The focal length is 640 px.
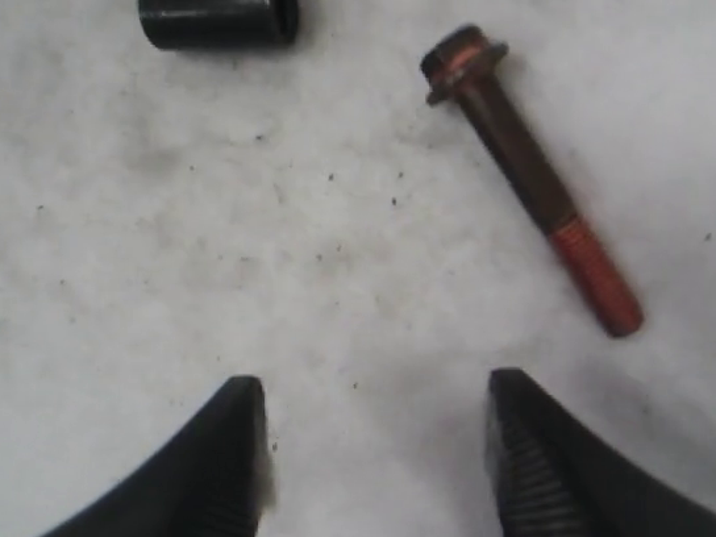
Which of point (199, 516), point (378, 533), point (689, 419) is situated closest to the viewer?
point (199, 516)

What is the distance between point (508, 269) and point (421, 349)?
30mm

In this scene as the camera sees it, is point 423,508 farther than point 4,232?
No

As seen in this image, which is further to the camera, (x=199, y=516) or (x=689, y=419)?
(x=689, y=419)

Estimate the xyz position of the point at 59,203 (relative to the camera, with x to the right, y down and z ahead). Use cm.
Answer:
(-8.4, -1.9, 18.5)

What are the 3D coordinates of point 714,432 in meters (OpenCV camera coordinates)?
(0.080, 0.037, 0.147)

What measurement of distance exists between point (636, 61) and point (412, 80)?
0.164ft

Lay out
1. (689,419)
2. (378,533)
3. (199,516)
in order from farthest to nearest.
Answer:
(378,533)
(689,419)
(199,516)

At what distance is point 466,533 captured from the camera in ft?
0.543

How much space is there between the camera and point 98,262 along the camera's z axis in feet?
0.604

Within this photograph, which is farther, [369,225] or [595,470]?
[369,225]

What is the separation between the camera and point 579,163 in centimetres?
14.6

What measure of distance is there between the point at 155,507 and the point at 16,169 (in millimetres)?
144

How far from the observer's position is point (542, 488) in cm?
9.0

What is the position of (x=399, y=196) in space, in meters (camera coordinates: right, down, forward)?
(0.010, -0.018, 0.158)

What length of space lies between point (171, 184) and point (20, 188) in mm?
48

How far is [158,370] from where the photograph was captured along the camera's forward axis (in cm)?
18.4

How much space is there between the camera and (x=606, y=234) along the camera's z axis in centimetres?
14.7

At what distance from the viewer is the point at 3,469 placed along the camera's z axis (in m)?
0.202

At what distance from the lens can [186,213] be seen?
0.175 metres

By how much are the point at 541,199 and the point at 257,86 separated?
0.252 feet

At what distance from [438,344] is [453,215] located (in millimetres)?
32

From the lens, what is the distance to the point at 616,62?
14.1 centimetres
